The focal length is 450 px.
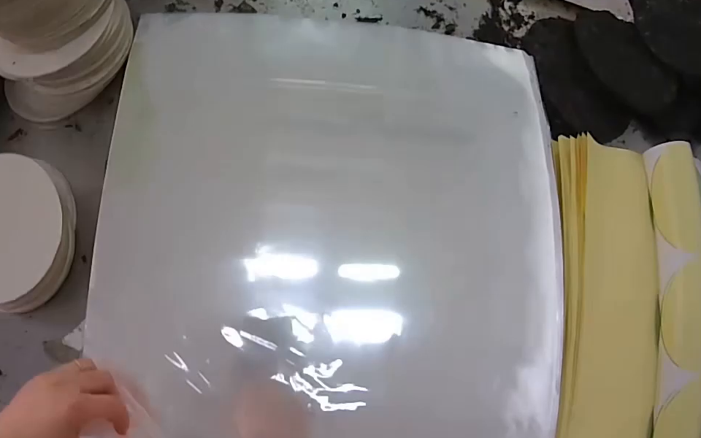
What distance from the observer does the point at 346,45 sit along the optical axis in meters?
0.501

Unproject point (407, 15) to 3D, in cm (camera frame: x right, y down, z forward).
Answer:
(8.5, -26.5, 55.3)

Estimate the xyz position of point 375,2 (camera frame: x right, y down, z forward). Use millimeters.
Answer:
(43, -281, 546)

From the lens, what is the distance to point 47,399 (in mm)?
271

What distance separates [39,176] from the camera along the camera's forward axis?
1.110ft

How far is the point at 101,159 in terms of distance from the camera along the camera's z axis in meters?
0.420

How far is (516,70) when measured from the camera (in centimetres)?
52.6

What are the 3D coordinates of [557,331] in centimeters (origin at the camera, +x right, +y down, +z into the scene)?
(24.3, 12.8, 46.8)

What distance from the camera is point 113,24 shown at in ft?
1.314

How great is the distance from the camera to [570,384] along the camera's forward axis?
1.567 ft

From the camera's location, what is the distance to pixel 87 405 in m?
0.290

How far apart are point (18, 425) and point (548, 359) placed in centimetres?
52.2

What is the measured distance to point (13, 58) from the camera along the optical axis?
328 mm
